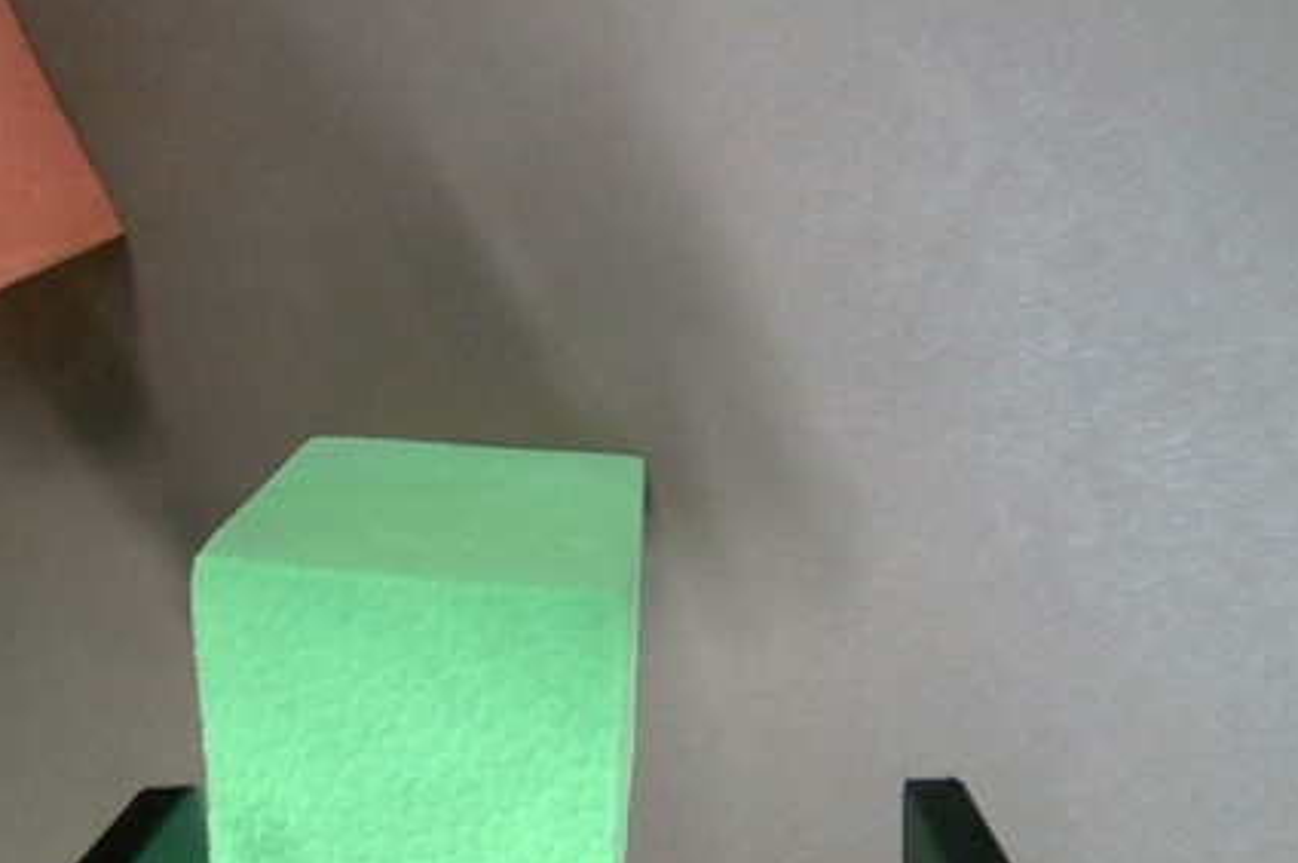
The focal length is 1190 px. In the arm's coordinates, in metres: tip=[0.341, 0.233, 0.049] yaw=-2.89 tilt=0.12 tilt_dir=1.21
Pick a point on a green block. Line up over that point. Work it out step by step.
Green block: at (430, 699)
Spot straight below the gripper: (556, 796)
Error right in the image ≈ -0.015 m
Error up in the image ≈ 0.016 m
Image right, in the arm's axes = (cos(yaw), sin(yaw)) = (cos(-2.89), sin(-2.89)) = (-0.969, -0.249)
Image up, in the arm's axes = (-sin(yaw), cos(yaw)) = (0.249, -0.969)
Move = error right × image right + error up × image up = -0.015 × (-0.969, -0.249) + 0.016 × (0.249, -0.969) = (0.019, -0.012) m
Goal = tip + move = (0.341, 0.233) + (0.019, -0.012) = (0.360, 0.221) m
Distance to move = √(0.019² + (-0.012)²) = 0.022 m
Already lined up (within 0.02 m)? 0.022 ≥ 0.02, so no
